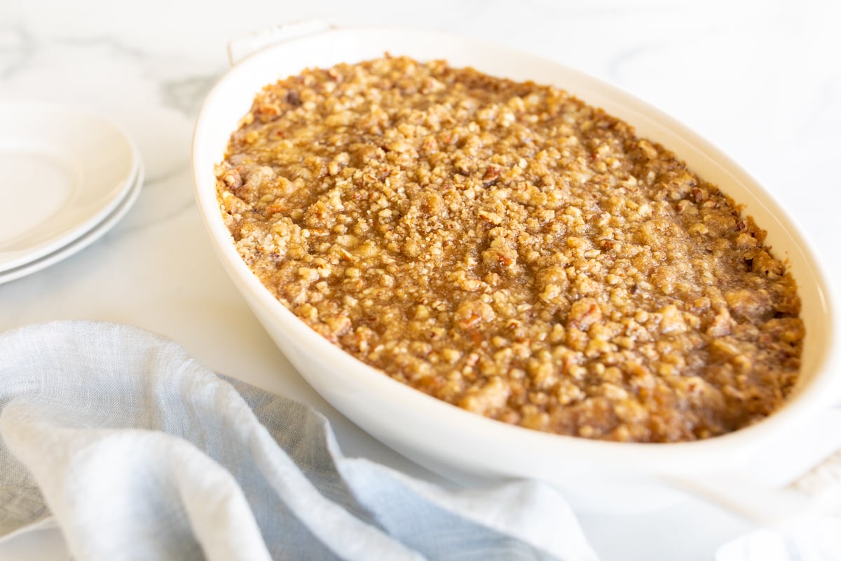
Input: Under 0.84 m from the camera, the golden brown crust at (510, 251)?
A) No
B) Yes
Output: B
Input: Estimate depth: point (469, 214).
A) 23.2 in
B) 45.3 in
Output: A
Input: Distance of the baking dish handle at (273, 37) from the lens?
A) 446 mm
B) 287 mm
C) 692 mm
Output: C
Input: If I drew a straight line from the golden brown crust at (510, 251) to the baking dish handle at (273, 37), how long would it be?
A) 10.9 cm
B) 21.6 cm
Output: B
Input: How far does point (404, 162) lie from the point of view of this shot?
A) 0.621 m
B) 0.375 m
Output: A
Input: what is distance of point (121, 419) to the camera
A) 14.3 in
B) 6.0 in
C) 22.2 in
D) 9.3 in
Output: C
